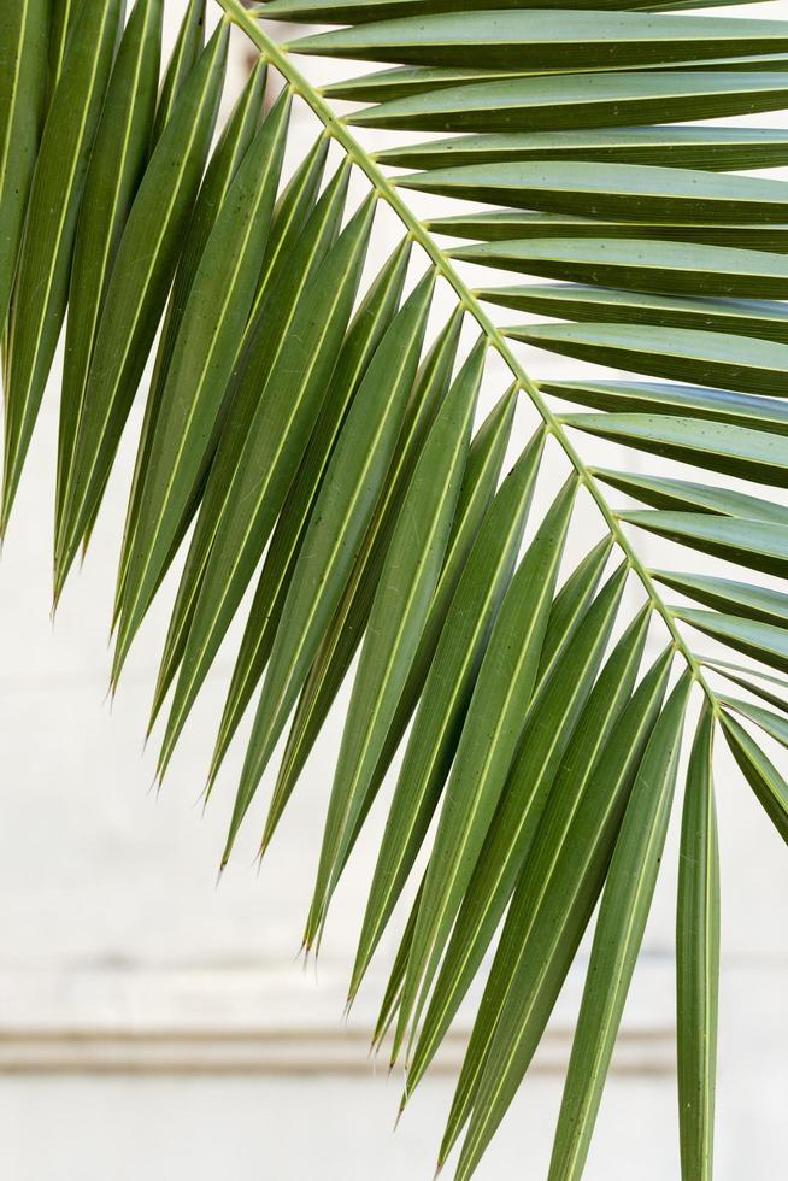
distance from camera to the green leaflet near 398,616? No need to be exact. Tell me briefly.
It's about 0.70 meters away.

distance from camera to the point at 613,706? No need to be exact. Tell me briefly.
It's about 0.72 meters away.

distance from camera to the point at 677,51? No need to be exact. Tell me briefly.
It's about 0.69 meters away.

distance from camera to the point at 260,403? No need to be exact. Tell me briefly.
It's about 0.71 meters away.

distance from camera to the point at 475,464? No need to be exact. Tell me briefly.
It's about 0.73 meters away.

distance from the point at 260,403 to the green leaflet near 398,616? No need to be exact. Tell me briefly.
Estimated: 0.12 meters.

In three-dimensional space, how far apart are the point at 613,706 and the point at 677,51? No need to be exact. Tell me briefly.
Straight line: 0.31 meters.

